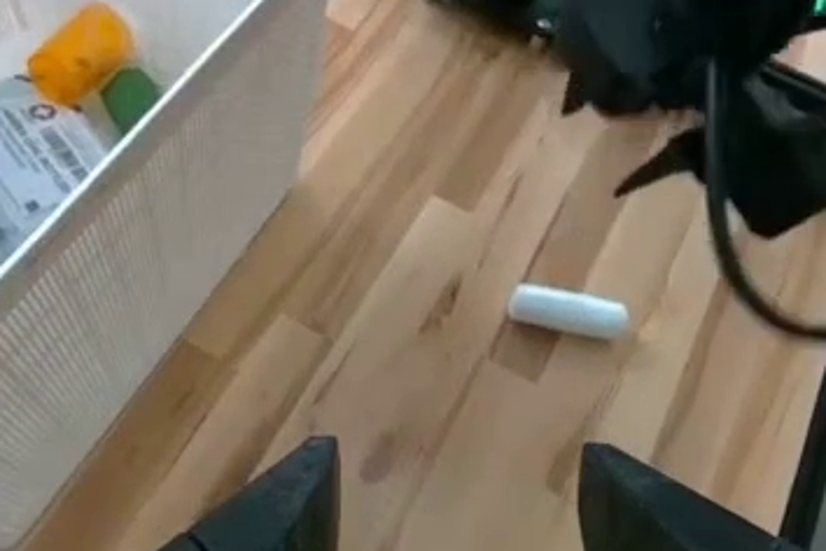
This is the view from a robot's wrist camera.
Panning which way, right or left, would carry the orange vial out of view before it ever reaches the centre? Right
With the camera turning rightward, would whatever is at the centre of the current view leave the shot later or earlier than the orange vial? Later
